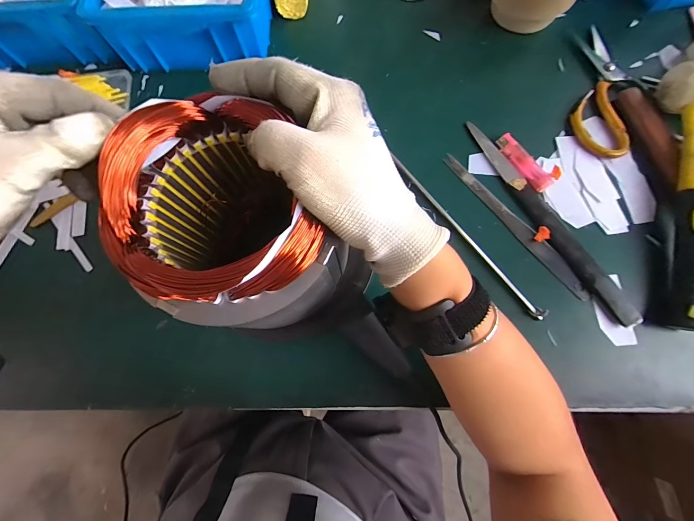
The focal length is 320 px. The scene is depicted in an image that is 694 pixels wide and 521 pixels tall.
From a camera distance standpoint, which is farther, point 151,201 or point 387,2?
point 387,2

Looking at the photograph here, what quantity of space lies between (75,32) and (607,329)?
69.5 cm

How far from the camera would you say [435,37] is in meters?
0.418

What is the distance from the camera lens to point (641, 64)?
1.285 ft

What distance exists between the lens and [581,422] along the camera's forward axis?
1096 mm

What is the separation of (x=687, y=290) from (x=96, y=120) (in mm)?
502

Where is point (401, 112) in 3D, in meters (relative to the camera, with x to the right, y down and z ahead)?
(0.068, -0.185, 0.396)

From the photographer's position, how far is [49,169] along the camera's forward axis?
0.167 m

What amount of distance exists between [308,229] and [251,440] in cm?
35.3

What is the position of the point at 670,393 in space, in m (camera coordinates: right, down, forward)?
(0.311, 0.128, 0.306)

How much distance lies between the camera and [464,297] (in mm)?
196

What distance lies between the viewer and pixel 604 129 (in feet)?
1.204

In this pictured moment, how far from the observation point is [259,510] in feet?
1.152

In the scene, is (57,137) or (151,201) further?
(151,201)

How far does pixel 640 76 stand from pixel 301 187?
18.57 inches

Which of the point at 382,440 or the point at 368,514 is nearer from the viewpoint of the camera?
the point at 368,514

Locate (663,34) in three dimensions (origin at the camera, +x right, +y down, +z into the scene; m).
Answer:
(0.397, -0.284, 0.400)

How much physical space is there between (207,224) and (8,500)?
4.806 ft

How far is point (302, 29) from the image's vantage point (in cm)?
43.5

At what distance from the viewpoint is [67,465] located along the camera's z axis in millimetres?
1026

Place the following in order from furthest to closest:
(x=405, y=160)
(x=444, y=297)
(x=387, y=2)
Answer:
1. (x=387, y=2)
2. (x=405, y=160)
3. (x=444, y=297)

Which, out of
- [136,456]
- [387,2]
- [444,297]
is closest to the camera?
[444,297]

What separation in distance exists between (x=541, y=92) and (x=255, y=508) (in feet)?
1.944
